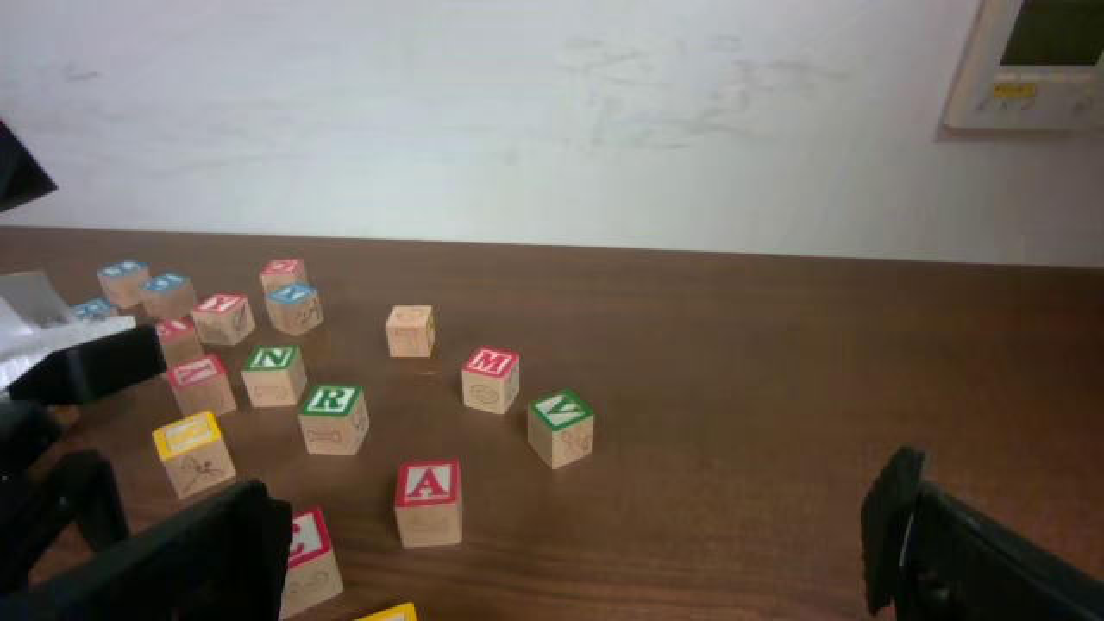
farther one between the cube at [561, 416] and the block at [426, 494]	the cube
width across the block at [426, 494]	3.2 cm
